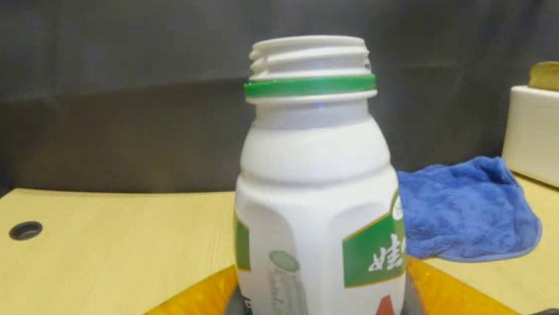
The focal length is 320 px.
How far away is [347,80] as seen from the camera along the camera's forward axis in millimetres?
79

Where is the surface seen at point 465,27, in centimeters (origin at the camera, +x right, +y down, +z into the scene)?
(24.9, -19.5, 33.1)

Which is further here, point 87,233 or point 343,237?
point 87,233

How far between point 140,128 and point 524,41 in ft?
1.873

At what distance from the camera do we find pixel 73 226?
11.80 inches

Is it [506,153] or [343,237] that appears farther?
[506,153]

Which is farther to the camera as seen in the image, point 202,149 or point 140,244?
point 202,149

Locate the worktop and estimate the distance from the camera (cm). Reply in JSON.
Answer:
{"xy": [101, 255], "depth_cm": 25.7}

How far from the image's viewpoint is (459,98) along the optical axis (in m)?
0.371

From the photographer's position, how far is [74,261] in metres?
0.240

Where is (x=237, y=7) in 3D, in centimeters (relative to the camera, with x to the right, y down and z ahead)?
(-4.8, -17.6, 29.1)

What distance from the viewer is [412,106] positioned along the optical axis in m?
0.365

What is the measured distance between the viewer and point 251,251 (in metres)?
0.093

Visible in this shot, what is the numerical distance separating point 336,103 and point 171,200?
34.3 cm

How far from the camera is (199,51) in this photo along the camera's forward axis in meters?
0.303

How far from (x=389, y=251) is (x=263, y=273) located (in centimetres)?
3.9

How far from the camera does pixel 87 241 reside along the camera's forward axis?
0.906 feet

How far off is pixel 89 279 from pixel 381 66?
1.310 feet

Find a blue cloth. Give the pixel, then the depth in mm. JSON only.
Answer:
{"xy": [469, 209], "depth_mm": 266}

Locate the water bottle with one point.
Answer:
(319, 223)
